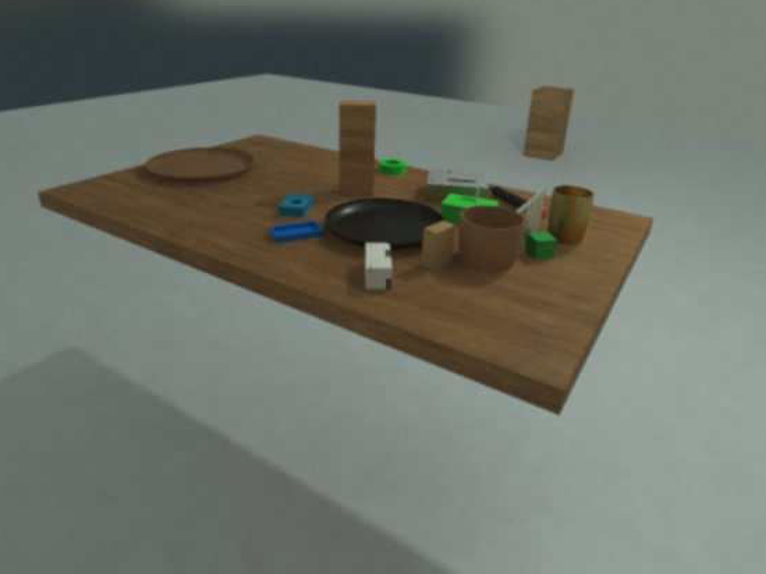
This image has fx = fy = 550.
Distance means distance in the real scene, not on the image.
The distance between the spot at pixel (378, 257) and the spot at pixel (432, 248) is 77 mm.
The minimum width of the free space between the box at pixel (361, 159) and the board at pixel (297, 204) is 62 mm.
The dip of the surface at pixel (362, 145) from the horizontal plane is 90 deg.
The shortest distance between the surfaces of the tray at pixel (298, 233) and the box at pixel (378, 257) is 107 mm.
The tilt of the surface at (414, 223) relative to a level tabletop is 0 deg.
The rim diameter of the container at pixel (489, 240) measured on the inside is 84 mm.
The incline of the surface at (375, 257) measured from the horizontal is 0 deg.
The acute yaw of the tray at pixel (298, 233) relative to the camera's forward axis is 63 deg.
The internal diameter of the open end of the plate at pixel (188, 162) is 205 mm.
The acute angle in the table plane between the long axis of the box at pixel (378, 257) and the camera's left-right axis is 88 deg.
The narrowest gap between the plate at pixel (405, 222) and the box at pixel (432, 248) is 24 mm.
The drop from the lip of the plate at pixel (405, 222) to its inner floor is 15 mm.
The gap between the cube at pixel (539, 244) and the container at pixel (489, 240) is 24 mm.
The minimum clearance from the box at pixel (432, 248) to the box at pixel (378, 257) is 44 mm.
